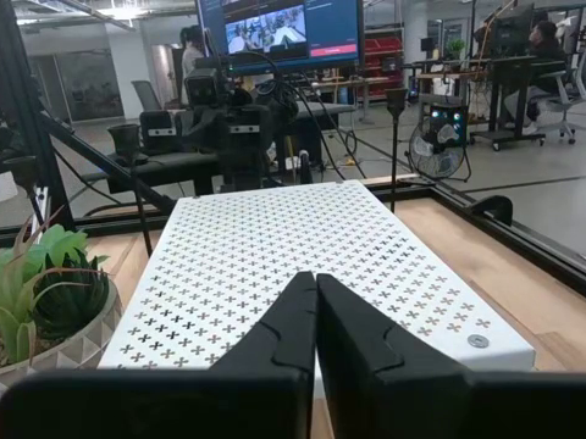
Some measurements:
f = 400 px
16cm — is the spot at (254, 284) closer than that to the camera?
No
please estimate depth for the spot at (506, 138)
Approx. 423.7cm
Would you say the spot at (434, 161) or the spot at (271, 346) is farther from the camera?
The spot at (434, 161)
